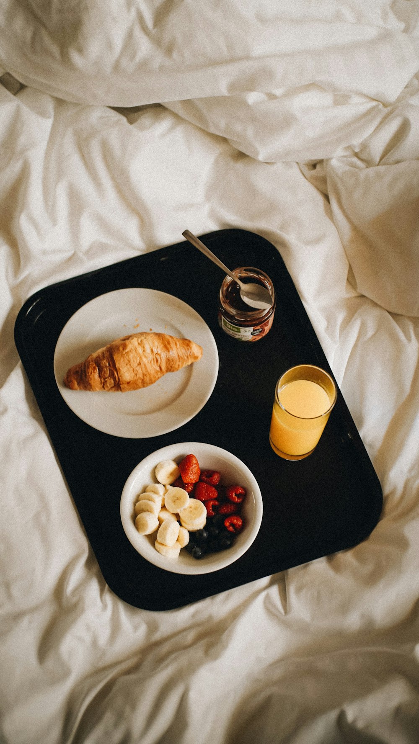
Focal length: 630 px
Along its longest axis, the croissant measures 0.168 meters.
Along its longest axis, the metal spoon measures 0.147 meters.
Along its longest axis, the glass of orange juice measures 0.113 meters.
The black tray at x=238, y=399 measures 0.360 meters across.
Measured across, the white ceramic bowl at x=228, y=477 comes to 0.156 meters.
A gripper closing on the glass of orange juice needs an opening of about 0.065 meters.
